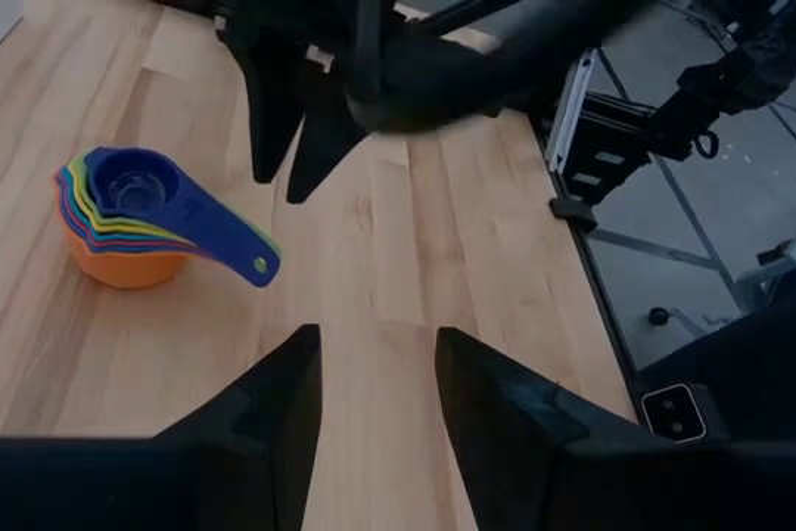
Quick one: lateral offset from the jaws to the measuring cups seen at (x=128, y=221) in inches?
5.5 inches left

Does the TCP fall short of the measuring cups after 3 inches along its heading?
Yep

